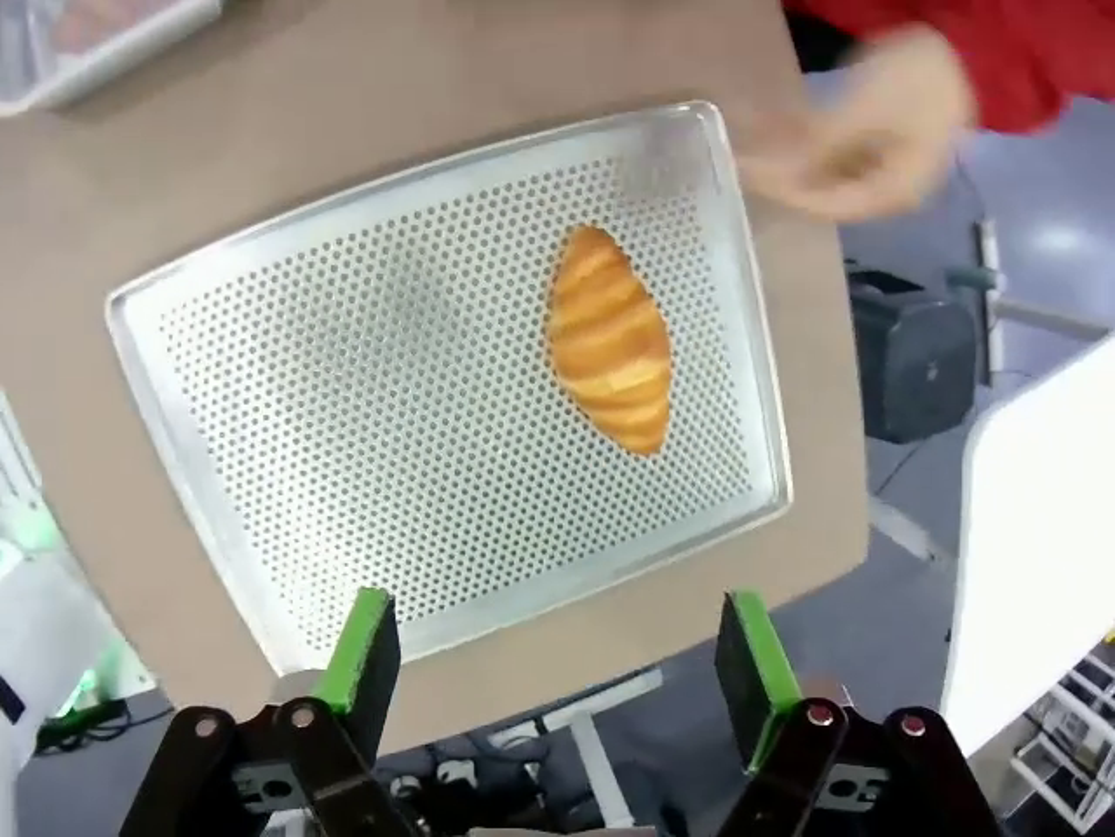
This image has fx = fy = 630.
In real life, the golden croissant is about 4.9 in long.
The camera sees the perforated metal tray at a depth of 14.9 in.
Measured across, the golden croissant comes to 2.9 in.
The 3D distance between the perforated metal tray near [349, 421] and the golden croissant near [614, 339] comes to 6.7 in.
